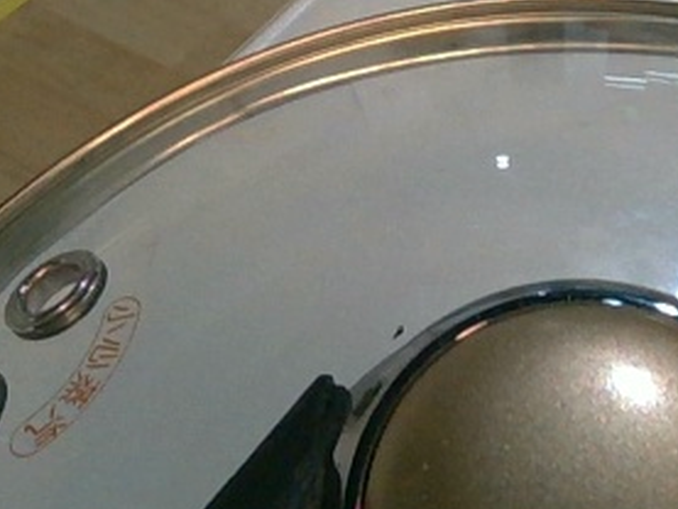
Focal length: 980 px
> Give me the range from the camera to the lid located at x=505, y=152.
around 7.0 inches
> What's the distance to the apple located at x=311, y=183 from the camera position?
not found
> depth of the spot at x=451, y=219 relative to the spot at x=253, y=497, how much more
around 3.8 inches
